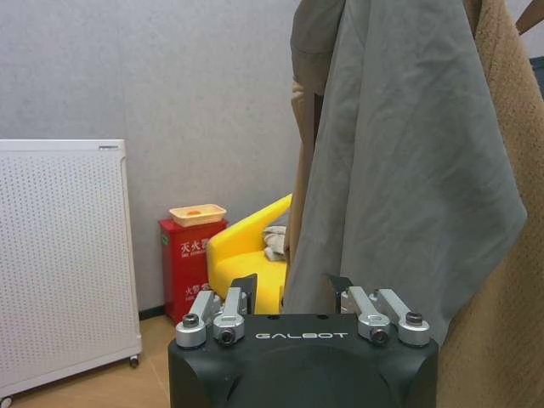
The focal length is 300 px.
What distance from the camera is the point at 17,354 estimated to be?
1.097 meters

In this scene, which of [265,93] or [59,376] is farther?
[265,93]

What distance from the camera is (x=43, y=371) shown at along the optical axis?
3.762ft

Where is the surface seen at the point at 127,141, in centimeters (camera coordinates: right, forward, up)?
(-65.5, 142.2, 30.5)

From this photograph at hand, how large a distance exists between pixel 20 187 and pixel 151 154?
1.899 ft

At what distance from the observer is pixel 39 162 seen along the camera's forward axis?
1.048 metres

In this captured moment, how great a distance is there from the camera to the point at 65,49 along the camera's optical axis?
124.3 centimetres

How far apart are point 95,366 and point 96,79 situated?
1.247 meters

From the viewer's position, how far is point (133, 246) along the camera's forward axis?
152.4 centimetres

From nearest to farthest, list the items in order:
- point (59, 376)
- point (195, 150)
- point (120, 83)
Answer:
point (59, 376), point (120, 83), point (195, 150)

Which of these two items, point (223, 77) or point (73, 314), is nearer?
point (73, 314)

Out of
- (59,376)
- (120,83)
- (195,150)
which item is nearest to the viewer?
(59,376)

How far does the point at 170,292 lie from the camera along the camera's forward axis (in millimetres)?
1566

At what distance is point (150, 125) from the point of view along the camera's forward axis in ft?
4.815

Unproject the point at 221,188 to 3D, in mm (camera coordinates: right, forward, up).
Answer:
(-241, 1708, 96)

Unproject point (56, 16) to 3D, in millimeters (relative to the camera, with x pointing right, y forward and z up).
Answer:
(-850, 1210, 775)

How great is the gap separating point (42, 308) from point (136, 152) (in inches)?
30.06

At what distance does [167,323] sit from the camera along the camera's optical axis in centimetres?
161.9

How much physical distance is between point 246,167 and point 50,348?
123.9 cm

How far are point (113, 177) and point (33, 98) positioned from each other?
481mm

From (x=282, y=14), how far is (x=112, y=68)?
39.93 inches

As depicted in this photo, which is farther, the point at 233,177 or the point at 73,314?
the point at 233,177

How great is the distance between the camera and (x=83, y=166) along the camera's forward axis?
3.677ft
